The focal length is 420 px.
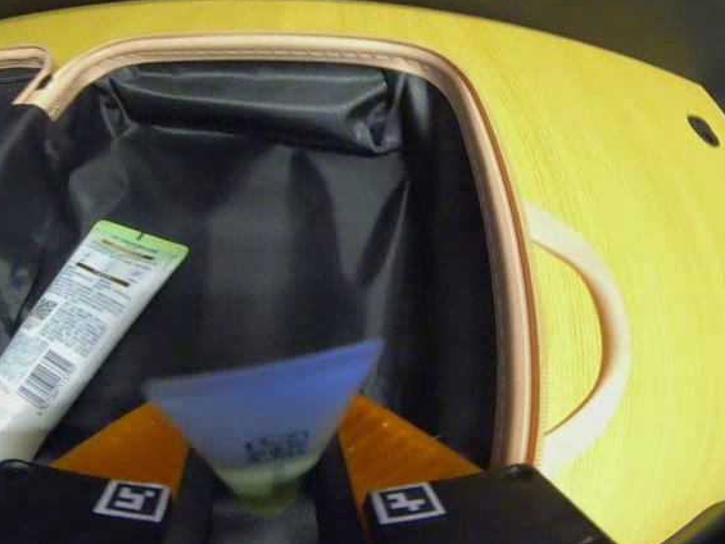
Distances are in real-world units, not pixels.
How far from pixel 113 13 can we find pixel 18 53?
207 millimetres

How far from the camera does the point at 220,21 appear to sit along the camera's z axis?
0.298 meters

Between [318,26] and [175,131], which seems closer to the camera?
[175,131]

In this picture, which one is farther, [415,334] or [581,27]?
[581,27]

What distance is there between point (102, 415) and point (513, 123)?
0.339 m

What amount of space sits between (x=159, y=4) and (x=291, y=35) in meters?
0.260

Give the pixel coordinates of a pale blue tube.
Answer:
(264, 413)

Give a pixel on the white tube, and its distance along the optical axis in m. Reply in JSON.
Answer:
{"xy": [75, 330], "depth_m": 0.140}

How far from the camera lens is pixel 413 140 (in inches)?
8.86

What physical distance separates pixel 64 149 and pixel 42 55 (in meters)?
0.078

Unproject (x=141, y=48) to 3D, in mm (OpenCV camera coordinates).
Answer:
(-119, -143, 174)

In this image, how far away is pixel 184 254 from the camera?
0.189 meters

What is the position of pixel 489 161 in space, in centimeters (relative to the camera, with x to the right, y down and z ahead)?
(5.7, -5.1, 16.5)

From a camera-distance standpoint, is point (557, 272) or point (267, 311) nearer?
point (267, 311)

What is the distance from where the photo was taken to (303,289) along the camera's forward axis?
197 millimetres

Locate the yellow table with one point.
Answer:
(665, 253)

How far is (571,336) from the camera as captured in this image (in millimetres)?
214

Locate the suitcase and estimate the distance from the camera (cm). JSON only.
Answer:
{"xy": [508, 279], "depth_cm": 14.3}

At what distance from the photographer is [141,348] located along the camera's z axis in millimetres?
164

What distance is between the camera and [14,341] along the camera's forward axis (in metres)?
0.125

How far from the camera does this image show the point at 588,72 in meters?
0.353

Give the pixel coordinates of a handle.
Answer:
(614, 332)
